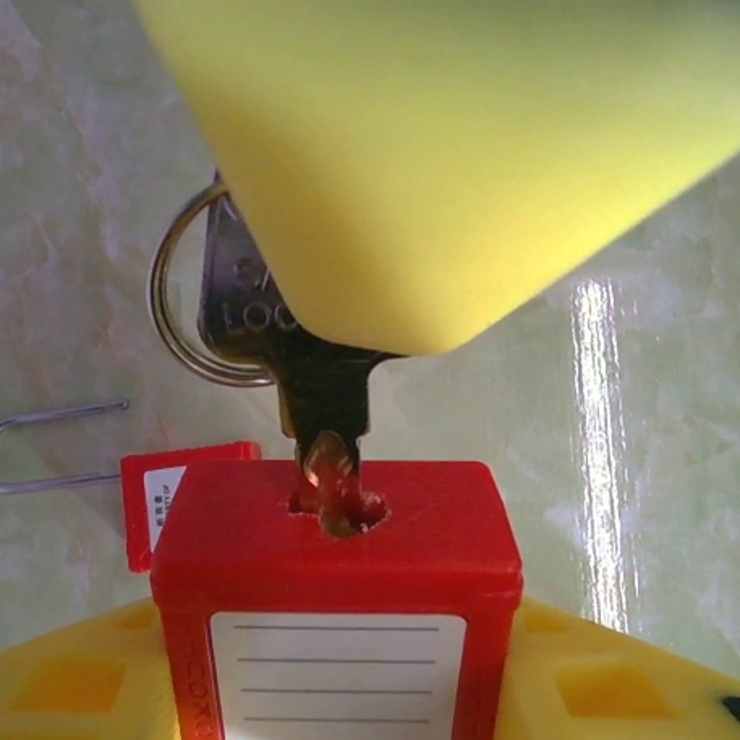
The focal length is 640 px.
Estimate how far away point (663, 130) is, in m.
0.034
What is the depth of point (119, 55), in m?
0.256
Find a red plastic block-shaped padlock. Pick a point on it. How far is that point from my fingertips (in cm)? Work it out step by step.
Where the fingertips would meet: at (336, 587), depth ~ 9.5 cm
Red plastic block-shaped padlock: at (331, 656), depth ~ 6.8 cm
Ahead = object depth - fingertip depth = 6.8 - 9.5 = -2.7 cm
Right of the fingertips ~ -0.1 cm
Down from the fingertips ~ -0.1 cm
Distance = sqrt(ahead**2 + right**2 + down**2) = sqrt((-2.7)**2 + (-0.1)**2 + (-0.1)**2) = 2.7 cm
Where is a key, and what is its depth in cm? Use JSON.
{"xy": [248, 324], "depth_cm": 6.5}
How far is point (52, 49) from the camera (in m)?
0.257
